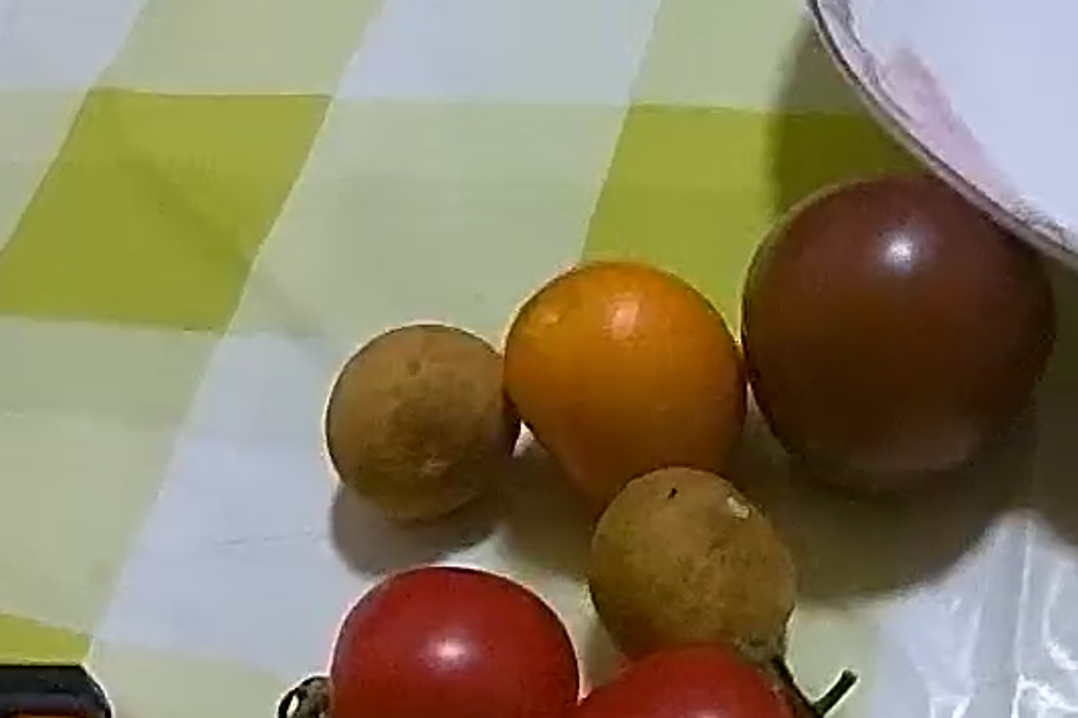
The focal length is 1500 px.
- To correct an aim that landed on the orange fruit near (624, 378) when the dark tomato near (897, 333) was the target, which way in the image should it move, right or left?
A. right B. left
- A
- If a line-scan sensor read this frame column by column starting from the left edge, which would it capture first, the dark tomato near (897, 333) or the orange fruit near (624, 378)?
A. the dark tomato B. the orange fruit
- B
